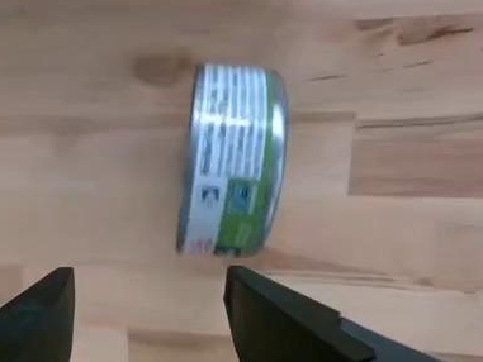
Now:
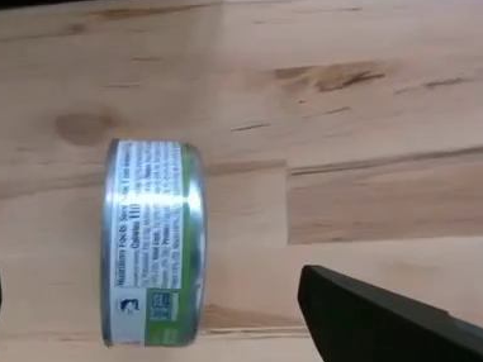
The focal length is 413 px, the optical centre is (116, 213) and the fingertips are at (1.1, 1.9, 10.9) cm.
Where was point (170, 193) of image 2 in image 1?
[255, 107]
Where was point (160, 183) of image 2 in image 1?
[246, 100]
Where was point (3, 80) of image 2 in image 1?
[86, 20]
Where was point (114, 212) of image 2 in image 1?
[202, 123]
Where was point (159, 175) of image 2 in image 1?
[245, 93]
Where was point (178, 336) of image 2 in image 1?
[250, 235]
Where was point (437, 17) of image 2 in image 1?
out of view
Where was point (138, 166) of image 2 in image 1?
[226, 85]
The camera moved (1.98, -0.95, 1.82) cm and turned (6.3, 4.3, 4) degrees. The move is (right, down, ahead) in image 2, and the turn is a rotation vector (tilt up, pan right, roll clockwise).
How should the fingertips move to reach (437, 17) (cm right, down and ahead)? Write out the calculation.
Same point in image 1: out of view, so can't triangulate
Estimated depth ≈ 19.2 cm
Right of the camera ≈ 15.1 cm
Down from the camera ≈ -9.3 cm
From the fingertips = (right, down, depth) - fingertips = (15.1, -9.3, 19.2) - (1.1, 1.9, 10.9) = (14.0, -11.2, 8.3) cm
Would the fingertips close on that exact spot? no
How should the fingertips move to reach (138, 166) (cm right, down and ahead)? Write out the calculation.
Same point in image 1: (226, 85)
Lens distortion: small
With the camera's turn undone = (226, 85) rotated by (-6.3, -4.3, -4) degrees = (184, 129)
Shift in x = 184 - 138 = 46 px
Pixels from centre = 184 - 116 = 68 px
Depth = (focal length × move right - pixels from centre × move ahead) / shift = (413 × 1.98 - 68 × 1.82) / 46 = (817.74 - 123.76) / 46 = 693.98 / 46 = 15.1 cm
Right of the camera = (x - centre x) × depth / focal length = (138 - 116) × 15.1 / 413 = 0.8 cm
Down from the camera = (y - centre y) × depth / focal length = (166 - 213) × 15.1 / 413 = -1.7 cm
From the fingertips = (right, down, depth) - fingertips = (0.8, -1.7, 15.1) - (1.1, 1.9, 10.9) = (-0.3, -3.6, 4.2) cm
Would the fingertips close on that exact spot? no
